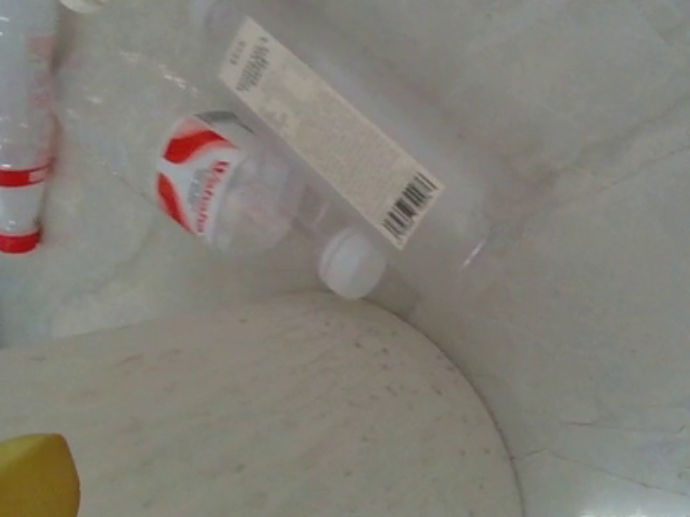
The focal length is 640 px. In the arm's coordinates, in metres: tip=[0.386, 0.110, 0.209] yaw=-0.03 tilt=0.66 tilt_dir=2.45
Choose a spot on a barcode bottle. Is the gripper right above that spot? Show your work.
Barcode bottle: pixel (441, 207)
Spot straight below the gripper: (638, 279)
Offset right in the image ≈ -0.061 m
Offset up in the image ≈ 0.031 m
Image right, in the arm's axes = (cos(yaw), sin(yaw)) = (cos(-0.03), sin(-0.03)) = (1.000, -0.030)
Image up, in the arm's axes = (-sin(yaw), cos(yaw)) = (0.030, 1.000)
Move = offset right · image right + offset up · image up = -0.061 · (1.000, -0.030) + 0.031 · (0.030, 1.000) = (-0.060, 0.033) m
New position = tip + move = (0.386, 0.110) + (-0.060, 0.033) = (0.326, 0.143) m
Distance to move = √((-0.060)² + 0.033²) = 0.068 m
Lined up (within 0.02 m)? 0.068 ≥ 0.02, so no
